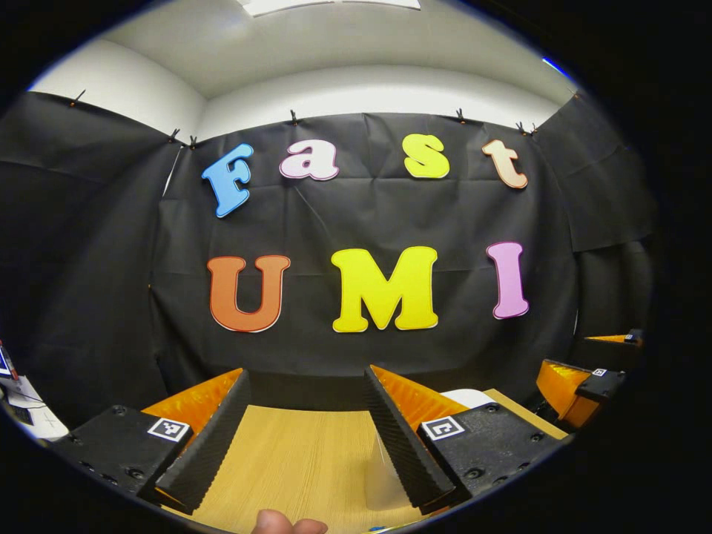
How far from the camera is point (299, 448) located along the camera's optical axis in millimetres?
419

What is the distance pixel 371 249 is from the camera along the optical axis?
0.73 meters

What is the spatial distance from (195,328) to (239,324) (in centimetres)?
19.5

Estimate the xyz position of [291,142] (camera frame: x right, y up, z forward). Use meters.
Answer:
(-0.240, 0.584, 0.828)

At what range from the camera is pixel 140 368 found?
1.714ft

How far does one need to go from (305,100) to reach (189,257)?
3.758 feet

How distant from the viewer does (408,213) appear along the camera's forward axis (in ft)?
2.50

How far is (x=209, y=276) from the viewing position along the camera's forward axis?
0.72 m

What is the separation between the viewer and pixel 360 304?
708mm

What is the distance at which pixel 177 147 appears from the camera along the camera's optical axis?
773mm

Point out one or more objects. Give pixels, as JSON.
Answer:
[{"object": "wooden table", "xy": [300, 460]}]

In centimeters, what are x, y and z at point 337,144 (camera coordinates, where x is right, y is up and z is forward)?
(-4.9, 54.6, 81.9)

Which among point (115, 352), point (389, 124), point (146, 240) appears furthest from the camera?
point (389, 124)

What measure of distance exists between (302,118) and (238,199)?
56.0 cm

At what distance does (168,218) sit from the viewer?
72.6 cm

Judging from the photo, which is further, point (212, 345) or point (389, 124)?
point (389, 124)

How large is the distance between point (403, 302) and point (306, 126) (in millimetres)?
888
